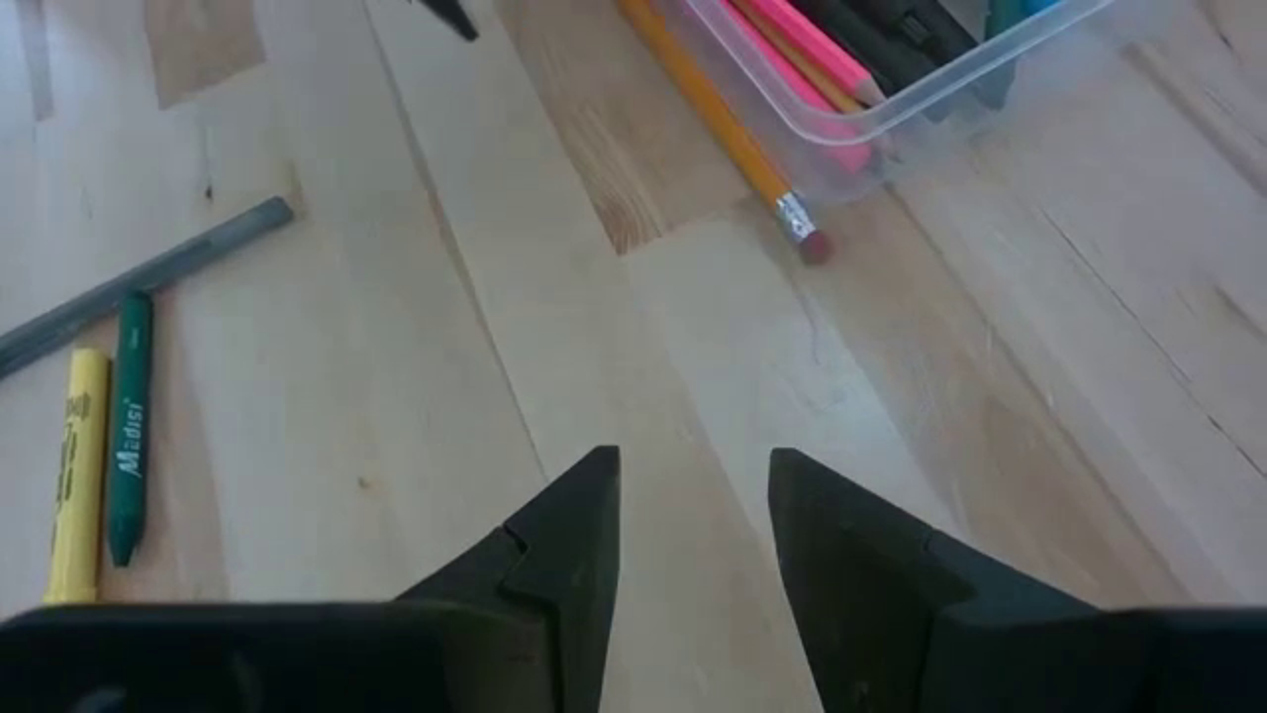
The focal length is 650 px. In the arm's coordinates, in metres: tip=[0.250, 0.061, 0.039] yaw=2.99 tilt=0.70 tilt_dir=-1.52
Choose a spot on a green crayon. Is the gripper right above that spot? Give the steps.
Green crayon: at (129, 420)
Going straight down, the gripper lands at: (718, 507)
Offset right in the image ~ -0.178 m
Offset up in the image ~ 0.028 m
Image right, in the arm's axes = (cos(yaw), sin(yaw)) = (cos(2.99), sin(2.99)) = (-0.989, 0.151)
Image up, in the arm's axes = (-sin(yaw), cos(yaw)) = (-0.151, -0.989)
Move = offset right * image right + offset up * image up = -0.178 * (-0.989, 0.151) + 0.028 * (-0.151, -0.989) = (0.172, -0.055) m
Goal = tip + move = (0.250, 0.061) + (0.172, -0.055) = (0.422, 0.006) m
Length of the move = sqrt(0.172**2 + (-0.055)**2) = 0.181 m
Lined up (within 0.02 m)? 0.181 >= 0.02, so no
